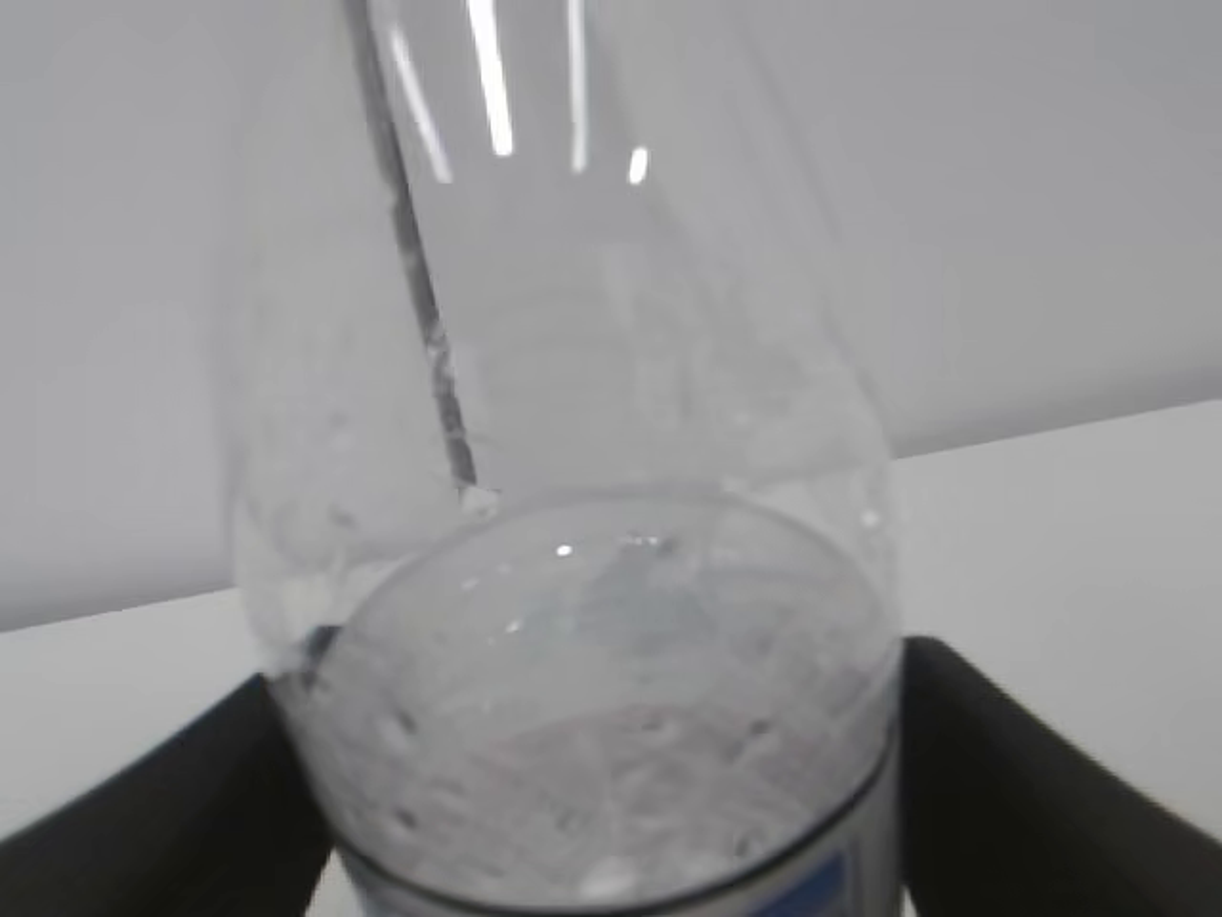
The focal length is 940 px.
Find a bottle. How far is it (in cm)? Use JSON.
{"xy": [520, 176], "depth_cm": 32.1}
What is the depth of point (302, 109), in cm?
30.5
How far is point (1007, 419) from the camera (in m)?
0.380
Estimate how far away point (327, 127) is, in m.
0.309
